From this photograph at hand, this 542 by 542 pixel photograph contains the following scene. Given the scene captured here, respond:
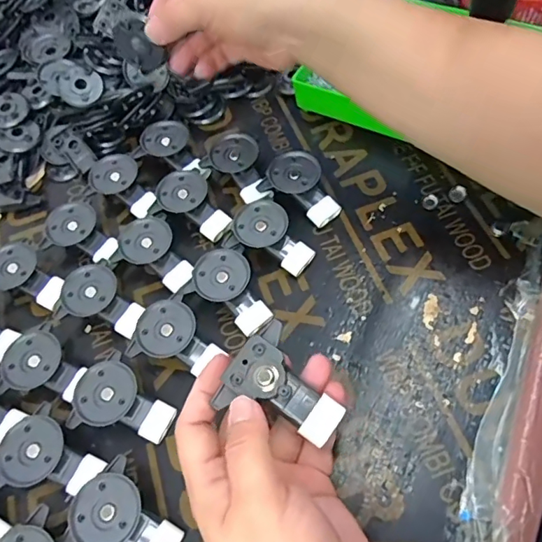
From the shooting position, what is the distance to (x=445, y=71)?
0.299 metres

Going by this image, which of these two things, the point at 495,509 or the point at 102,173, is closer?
the point at 495,509

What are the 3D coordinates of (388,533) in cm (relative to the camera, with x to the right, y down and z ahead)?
(7.2, 16.0, 30.0)

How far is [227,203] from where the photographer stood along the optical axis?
0.444 meters

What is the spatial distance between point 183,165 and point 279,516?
322 mm

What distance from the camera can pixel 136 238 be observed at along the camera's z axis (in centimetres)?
40.0

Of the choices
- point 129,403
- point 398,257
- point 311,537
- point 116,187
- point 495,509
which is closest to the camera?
point 311,537

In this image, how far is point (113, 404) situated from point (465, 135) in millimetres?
294

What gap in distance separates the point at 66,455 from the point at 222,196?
0.244m

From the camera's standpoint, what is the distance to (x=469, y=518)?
0.298 m

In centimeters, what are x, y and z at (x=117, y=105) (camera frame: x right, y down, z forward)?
(-14.6, -15.7, 46.8)

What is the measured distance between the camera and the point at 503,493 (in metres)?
0.295

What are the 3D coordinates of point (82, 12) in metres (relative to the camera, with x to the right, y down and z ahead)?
(-0.187, -0.255, 0.488)

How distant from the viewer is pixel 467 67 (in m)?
0.293

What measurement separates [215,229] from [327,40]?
0.567 ft

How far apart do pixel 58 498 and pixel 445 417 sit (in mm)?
268

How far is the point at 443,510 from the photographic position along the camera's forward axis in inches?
11.91

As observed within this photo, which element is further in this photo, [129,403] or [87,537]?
[129,403]

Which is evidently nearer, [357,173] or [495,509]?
[495,509]

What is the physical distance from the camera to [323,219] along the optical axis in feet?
1.340

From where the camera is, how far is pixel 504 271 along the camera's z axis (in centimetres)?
37.1

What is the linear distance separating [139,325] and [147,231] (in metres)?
0.085

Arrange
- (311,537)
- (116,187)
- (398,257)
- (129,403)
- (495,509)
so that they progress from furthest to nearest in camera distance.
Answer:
(116,187) → (398,257) → (129,403) → (495,509) → (311,537)
